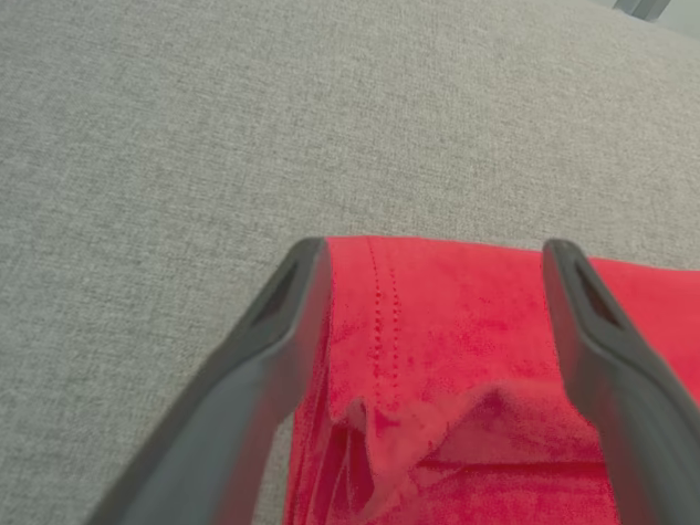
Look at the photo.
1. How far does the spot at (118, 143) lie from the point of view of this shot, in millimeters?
189mm.
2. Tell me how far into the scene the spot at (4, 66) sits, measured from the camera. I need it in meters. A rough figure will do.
0.20m.
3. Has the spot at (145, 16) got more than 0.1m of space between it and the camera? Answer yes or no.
Yes.
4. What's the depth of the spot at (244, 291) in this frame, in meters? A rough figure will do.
0.17m.
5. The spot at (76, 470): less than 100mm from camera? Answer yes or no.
No.
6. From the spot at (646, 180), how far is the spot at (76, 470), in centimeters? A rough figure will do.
24cm.
